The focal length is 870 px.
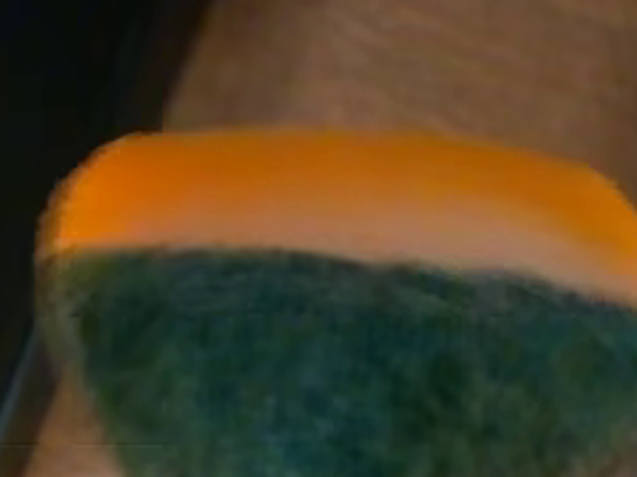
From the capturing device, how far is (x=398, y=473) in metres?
0.067

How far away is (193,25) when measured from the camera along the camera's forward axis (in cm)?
30.6

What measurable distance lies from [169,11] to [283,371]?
0.248 meters

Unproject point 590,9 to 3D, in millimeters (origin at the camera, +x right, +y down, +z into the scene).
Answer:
(87, -73, 279)

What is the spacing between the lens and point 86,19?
314mm

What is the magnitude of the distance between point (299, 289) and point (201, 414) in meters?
0.012

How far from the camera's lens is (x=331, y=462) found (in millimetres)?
66

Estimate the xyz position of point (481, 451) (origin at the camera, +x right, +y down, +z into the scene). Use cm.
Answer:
(1.3, 1.7, 6.8)

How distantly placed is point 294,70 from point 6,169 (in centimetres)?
11.0

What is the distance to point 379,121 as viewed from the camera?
0.950 ft

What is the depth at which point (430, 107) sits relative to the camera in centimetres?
28.6

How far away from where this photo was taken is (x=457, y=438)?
6.7 cm

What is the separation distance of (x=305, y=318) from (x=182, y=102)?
0.822ft

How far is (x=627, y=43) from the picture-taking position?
0.902 feet

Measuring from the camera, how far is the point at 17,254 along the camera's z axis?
31.0cm

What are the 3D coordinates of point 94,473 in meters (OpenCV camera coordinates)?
(-0.077, 0.081, 0.297)
